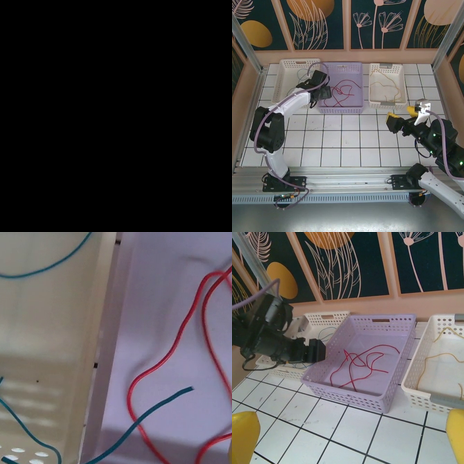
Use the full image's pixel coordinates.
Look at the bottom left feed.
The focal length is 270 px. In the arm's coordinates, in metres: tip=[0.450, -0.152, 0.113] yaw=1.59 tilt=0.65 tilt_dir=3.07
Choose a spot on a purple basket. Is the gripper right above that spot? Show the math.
Purple basket: at (195, 232)
Going straight down, the gripper lands at: (98, 420)
Gap right in the picture ≈ 0.078 m
Gap up in the picture ≈ 0.143 m
Picture right, in the arm's axes = (cos(yaw), sin(yaw)) = (cos(1.59), sin(1.59)) = (-0.019, 1.000)
Picture up, in the arm's axes = (-sin(yaw), cos(yaw)) = (-1.000, -0.019)
Move = gap right * picture right + gap up * picture up = 0.078 * (-0.019, 1.000) + 0.143 * (-1.000, -0.019) = (-0.144, 0.075) m
Target = tip + move = (0.450, -0.152) + (-0.144, 0.075) = (0.306, -0.077) m
Length of the move = sqrt((-0.144)^2 + 0.075^2) = 0.162 m
Lined up (within 0.02 m)? 0.162 >= 0.02, so no
